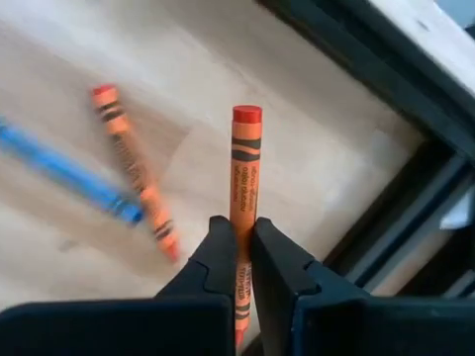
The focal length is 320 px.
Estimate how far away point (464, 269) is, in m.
0.17
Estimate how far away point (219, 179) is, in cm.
15.8
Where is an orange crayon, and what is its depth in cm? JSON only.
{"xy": [111, 113], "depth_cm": 13.6}
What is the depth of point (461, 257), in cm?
16.7
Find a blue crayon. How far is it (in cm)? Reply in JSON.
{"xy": [46, 159], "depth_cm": 14.2}
